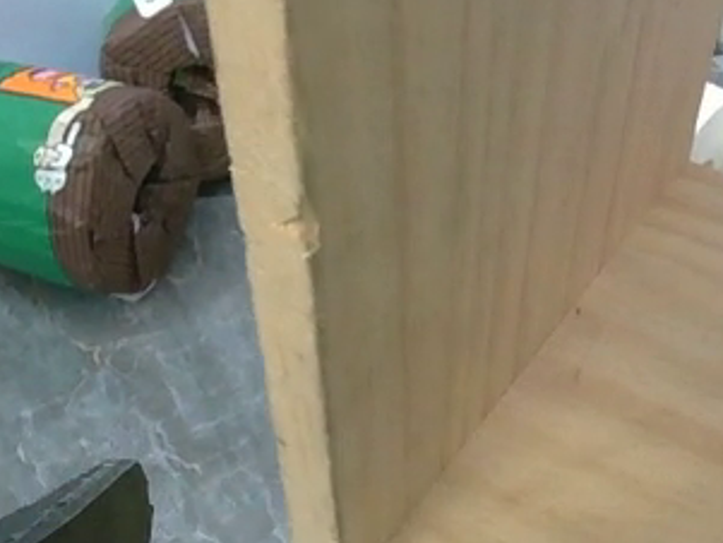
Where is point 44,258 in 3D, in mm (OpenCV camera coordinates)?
(-168, -6, 575)

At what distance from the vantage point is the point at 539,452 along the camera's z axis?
0.257 meters

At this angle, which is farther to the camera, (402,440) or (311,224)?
(402,440)

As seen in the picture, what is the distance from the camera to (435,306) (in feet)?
0.694

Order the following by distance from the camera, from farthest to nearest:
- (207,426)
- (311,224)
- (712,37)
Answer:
(207,426), (712,37), (311,224)

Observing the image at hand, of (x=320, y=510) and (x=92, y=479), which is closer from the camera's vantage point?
(x=92, y=479)

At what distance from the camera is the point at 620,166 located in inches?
11.12

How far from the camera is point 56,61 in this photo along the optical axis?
744mm

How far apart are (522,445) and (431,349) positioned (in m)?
0.056

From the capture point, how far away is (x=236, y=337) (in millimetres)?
595

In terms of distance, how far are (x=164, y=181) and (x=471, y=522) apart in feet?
1.327

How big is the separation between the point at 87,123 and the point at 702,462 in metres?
0.401

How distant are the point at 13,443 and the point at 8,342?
75 millimetres

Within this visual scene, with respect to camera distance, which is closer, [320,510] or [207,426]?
[320,510]

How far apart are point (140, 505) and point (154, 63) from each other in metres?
0.532

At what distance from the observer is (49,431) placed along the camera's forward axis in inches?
21.58

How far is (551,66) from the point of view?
0.217 meters

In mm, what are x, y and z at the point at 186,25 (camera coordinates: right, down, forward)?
(-102, -145, 641)

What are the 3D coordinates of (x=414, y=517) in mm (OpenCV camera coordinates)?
(13, 59, 245)

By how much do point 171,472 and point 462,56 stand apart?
0.387 meters

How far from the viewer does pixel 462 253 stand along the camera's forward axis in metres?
0.213

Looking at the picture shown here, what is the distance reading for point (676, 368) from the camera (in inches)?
10.87

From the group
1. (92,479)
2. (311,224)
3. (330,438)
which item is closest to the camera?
(92,479)
